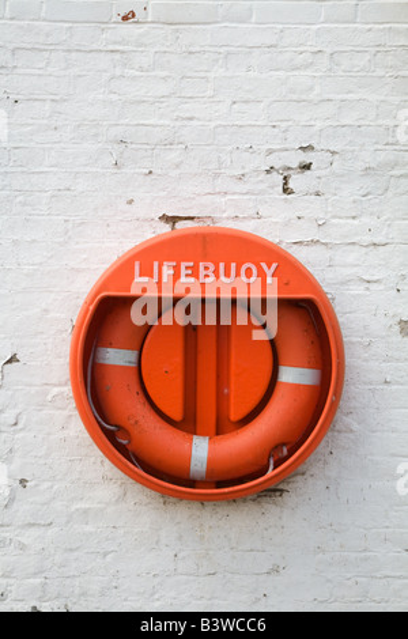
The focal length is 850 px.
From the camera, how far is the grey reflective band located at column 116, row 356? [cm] About 285 cm.
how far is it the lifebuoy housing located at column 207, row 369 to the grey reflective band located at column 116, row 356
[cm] I get 31 cm.
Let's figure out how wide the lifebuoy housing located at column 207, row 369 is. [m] Something like 0.91 m.
